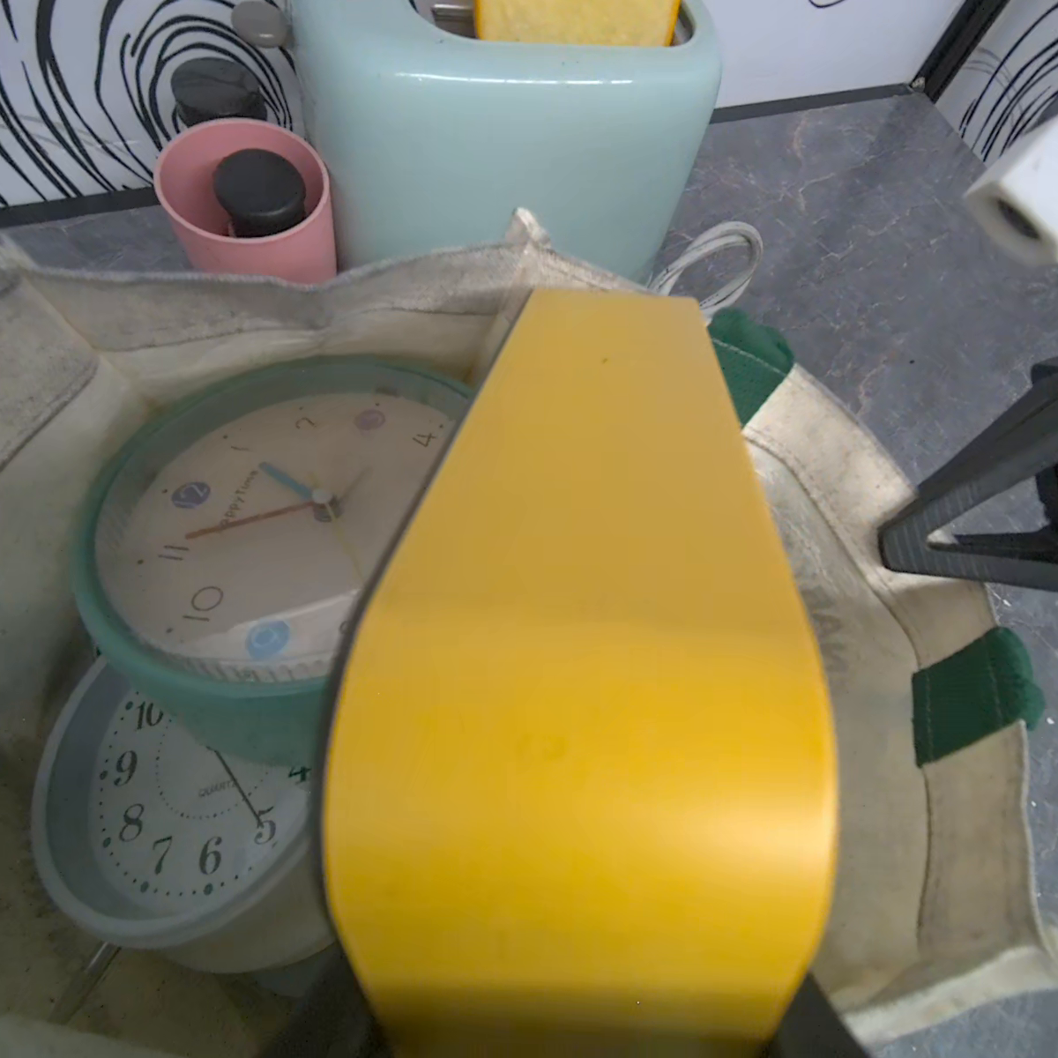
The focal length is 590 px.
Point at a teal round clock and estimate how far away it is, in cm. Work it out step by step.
Position in the image: (246, 509)
Opposite edges: (166, 708), (318, 359)
Apparent size = sqrt((318 - 166)**2 + (708 - 359)**2) = 381 px
True size ~ 9.3 cm
Distance from the camera = focal length * true size / apparent size = 590 * 9.3 / 381 = 14.4 cm
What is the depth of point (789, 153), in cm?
57.6
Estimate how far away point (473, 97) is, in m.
0.275
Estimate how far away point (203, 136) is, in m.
0.291
